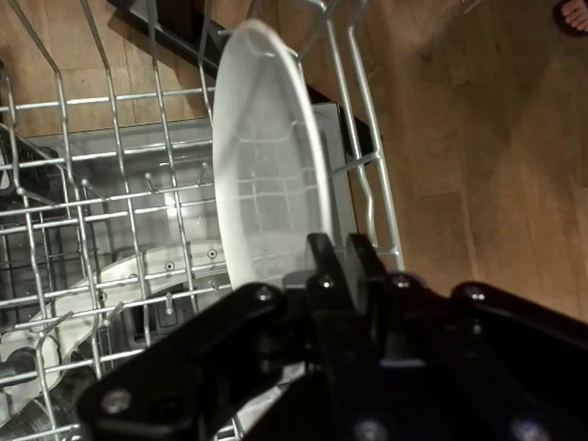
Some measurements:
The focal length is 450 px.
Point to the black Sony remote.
I can't see the black Sony remote here.

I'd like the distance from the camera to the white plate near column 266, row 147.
271 millimetres.

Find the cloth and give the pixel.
I don't see the cloth anywhere in the frame.

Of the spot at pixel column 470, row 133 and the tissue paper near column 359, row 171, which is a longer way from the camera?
I'd need a view that shows the tissue paper, and this one doesn't.

